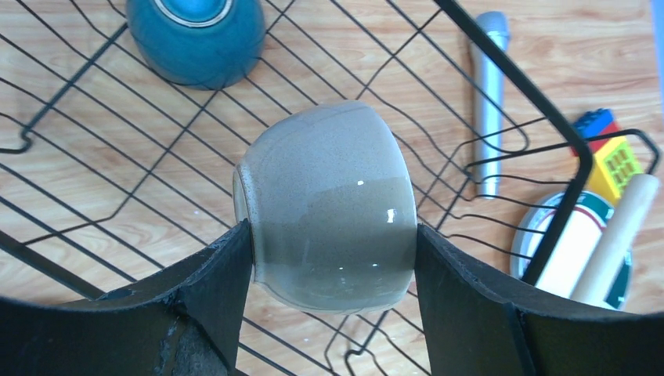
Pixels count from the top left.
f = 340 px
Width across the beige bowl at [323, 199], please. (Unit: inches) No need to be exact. 3
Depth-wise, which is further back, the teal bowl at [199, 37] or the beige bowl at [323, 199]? teal bowl
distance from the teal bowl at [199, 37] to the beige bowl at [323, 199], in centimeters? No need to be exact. 22
